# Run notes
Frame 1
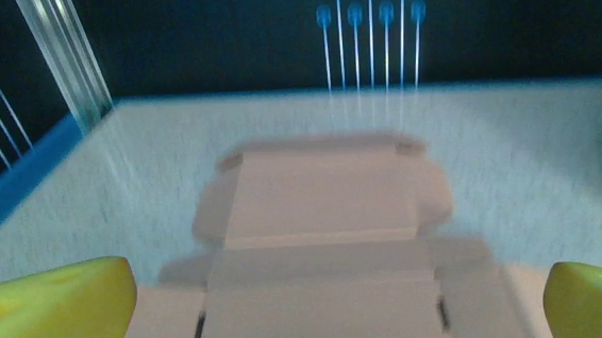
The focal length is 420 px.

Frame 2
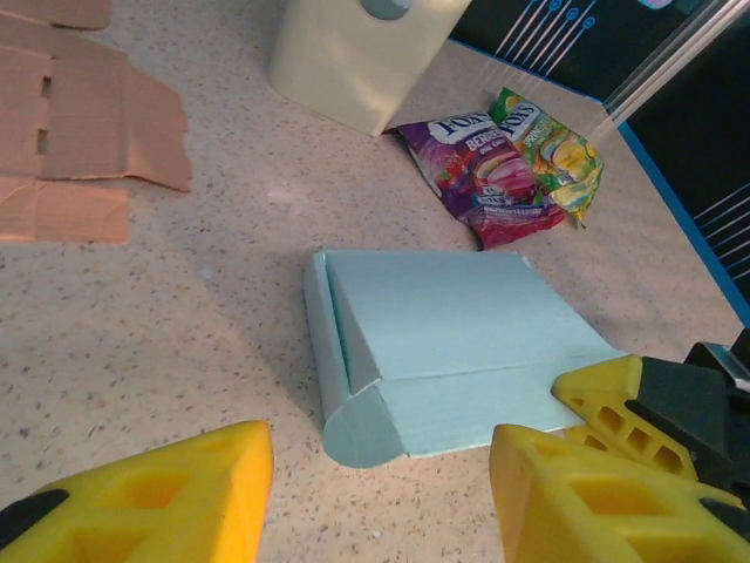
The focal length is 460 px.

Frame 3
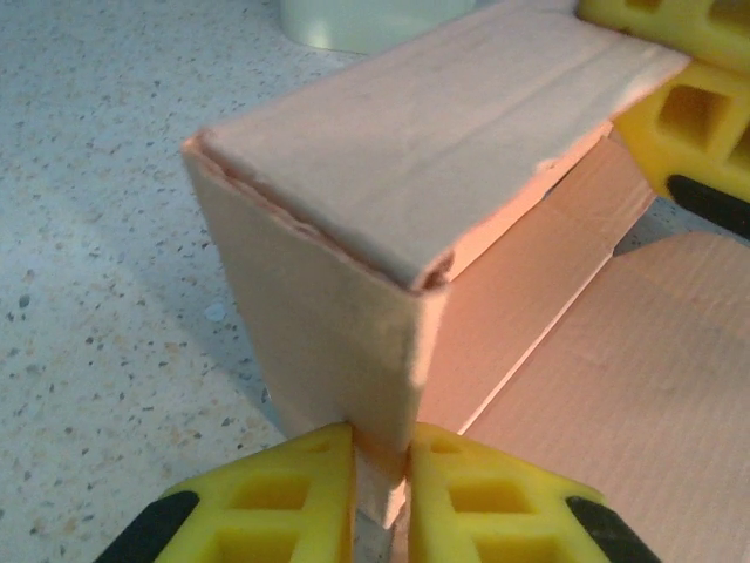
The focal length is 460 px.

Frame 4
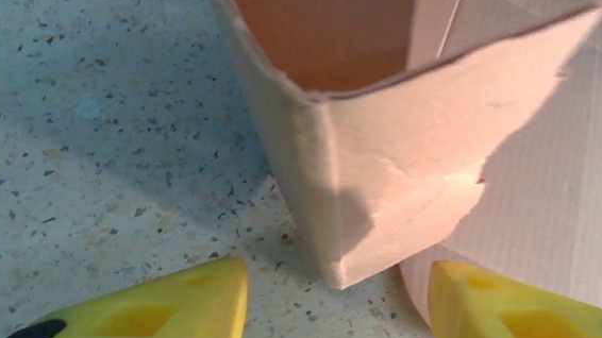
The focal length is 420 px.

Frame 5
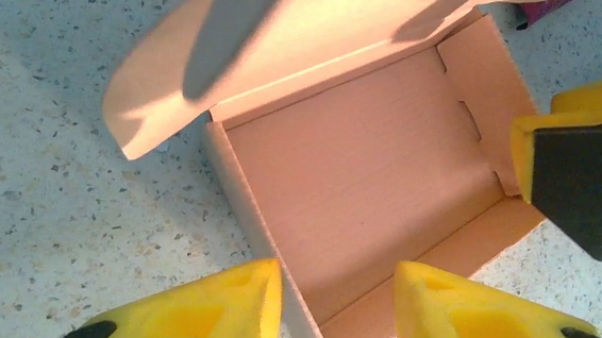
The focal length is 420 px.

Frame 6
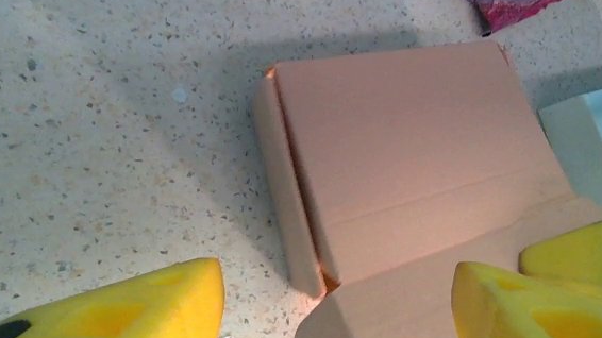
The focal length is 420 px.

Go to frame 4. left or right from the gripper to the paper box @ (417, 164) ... Right
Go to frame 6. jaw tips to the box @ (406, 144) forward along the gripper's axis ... 10 centimetres
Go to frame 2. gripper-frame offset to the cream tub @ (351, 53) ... Left by 3 centimetres, up by 7 centimetres, forward by 33 centimetres
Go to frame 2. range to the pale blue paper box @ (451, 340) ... 22 centimetres
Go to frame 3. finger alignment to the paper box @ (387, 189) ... Right by 0 centimetres, up by 6 centimetres
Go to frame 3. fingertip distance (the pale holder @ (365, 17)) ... 26 centimetres
